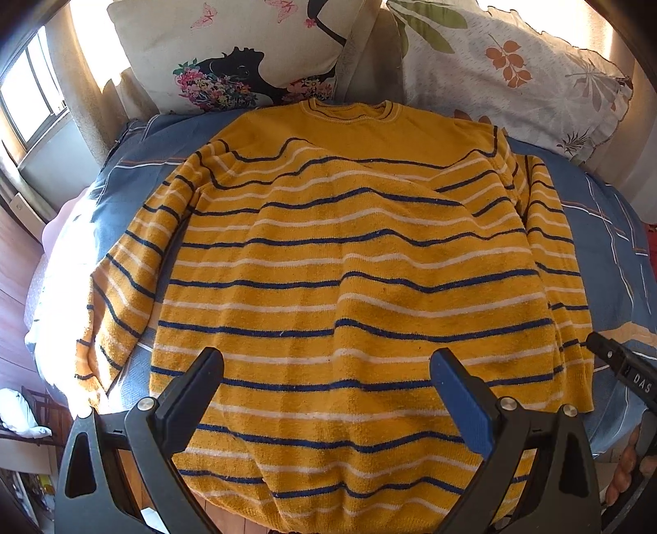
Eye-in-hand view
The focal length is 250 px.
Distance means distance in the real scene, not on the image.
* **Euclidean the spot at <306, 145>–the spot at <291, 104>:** 18.9cm
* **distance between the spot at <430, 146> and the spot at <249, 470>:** 37.3cm
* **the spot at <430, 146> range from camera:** 26.5cm
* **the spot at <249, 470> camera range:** 13.1cm
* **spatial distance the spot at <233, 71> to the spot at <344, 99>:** 22.1cm
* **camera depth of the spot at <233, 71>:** 24.9cm
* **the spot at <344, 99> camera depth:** 39.0cm
